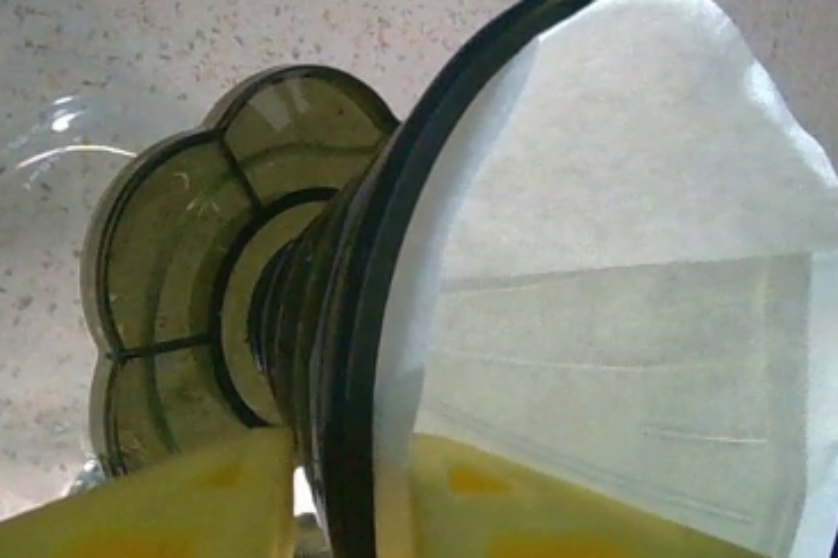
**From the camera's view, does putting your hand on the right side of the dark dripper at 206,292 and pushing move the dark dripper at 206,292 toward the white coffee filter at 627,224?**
no

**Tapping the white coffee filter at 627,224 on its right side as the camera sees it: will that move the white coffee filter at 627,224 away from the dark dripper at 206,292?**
no

